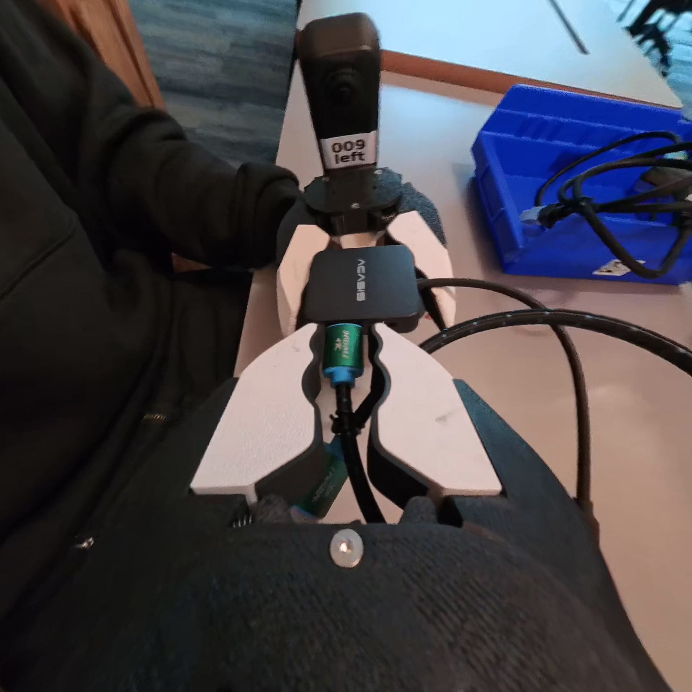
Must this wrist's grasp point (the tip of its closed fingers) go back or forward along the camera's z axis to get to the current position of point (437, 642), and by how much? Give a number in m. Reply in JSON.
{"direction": "back", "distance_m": 0.104}

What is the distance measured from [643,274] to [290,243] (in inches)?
11.44

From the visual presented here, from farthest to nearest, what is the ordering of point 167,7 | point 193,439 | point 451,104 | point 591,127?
point 167,7
point 451,104
point 591,127
point 193,439

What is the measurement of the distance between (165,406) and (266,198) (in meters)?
0.224

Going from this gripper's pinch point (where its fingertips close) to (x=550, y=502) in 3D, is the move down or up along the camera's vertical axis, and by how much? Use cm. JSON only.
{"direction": "down", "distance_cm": 4.1}

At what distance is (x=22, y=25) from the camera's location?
0.230 m

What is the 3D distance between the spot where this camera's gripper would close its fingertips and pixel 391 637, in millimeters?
115

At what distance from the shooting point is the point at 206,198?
290mm

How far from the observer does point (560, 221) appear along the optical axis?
0.275 meters

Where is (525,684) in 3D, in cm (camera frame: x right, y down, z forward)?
(2.3, 4.3, 3.7)

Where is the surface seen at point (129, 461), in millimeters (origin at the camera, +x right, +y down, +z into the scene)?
(-192, 103, 257)

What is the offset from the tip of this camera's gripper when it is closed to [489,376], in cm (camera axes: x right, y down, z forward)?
(14.9, 4.0, 15.7)

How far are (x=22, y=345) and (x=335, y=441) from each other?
21.1cm

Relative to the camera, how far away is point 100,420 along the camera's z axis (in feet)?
0.771

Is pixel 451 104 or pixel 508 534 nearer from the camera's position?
pixel 508 534

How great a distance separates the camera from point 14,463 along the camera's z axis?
197 millimetres

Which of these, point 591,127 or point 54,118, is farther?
point 591,127

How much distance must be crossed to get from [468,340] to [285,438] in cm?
28.4

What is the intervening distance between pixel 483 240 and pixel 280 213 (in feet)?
0.867

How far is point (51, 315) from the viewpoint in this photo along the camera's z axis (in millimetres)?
197

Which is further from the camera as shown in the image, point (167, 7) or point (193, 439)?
point (167, 7)

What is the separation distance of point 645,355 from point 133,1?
3.229 m

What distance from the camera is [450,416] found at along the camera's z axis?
8.0 cm

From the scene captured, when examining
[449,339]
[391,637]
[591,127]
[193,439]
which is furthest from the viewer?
[591,127]

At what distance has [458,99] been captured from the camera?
517mm

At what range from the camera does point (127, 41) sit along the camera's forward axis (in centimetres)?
54.8

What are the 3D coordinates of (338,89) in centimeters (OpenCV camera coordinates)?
(-0.4, -14.7, 16.6)
